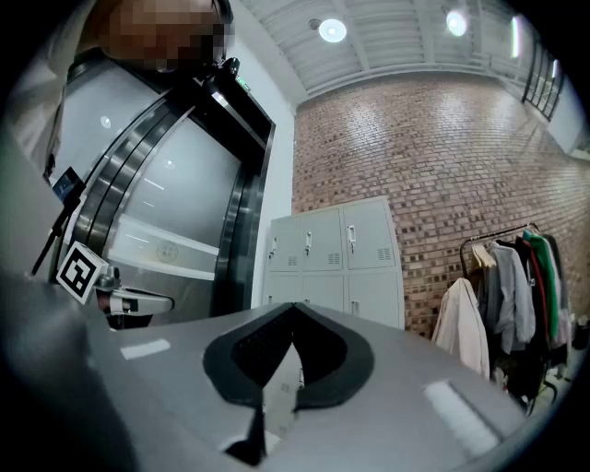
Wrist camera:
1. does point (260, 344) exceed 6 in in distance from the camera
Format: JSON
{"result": false}
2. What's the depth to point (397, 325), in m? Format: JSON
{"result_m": 0.473}
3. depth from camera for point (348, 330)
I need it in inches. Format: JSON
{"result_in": 2.4}
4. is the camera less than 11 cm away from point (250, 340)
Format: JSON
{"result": true}
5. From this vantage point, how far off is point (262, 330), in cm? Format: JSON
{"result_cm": 6.7}
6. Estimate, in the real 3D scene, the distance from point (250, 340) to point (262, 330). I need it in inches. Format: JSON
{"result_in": 0.4}
